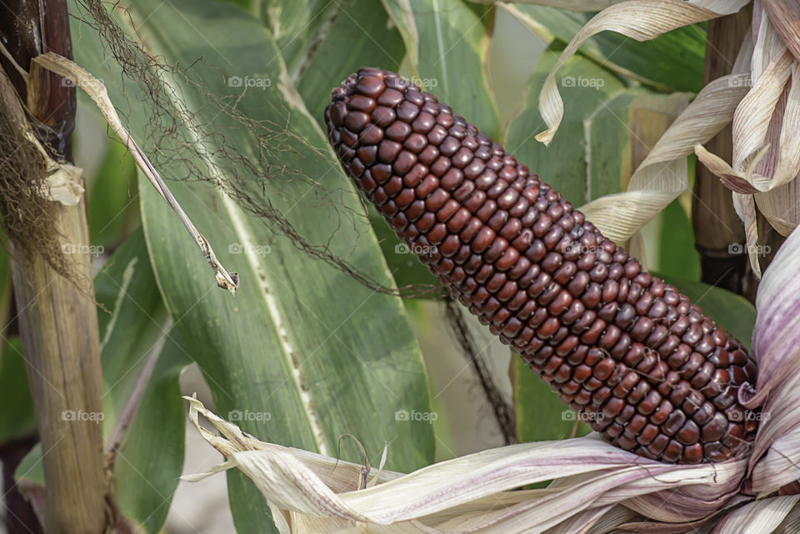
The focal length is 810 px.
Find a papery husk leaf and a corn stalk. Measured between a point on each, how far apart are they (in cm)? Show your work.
Papery husk leaf: pixel (667, 161), depth ~ 29.1 cm
Corn stalk: pixel (709, 186), depth ~ 31.1 cm
Difference across the image ~ 2.4 cm
Depth difference = 31.1 - 29.1 = 2.0 cm
Straight-line distance = sqrt(difference across the image**2 + depth difference**2) = sqrt(2.4**2 + 2.0**2) = 3.1 cm
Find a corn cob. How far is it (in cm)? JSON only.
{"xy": [545, 275], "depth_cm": 24.3}
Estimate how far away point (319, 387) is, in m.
0.310
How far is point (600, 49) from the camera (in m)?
0.329
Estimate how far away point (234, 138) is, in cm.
31.2
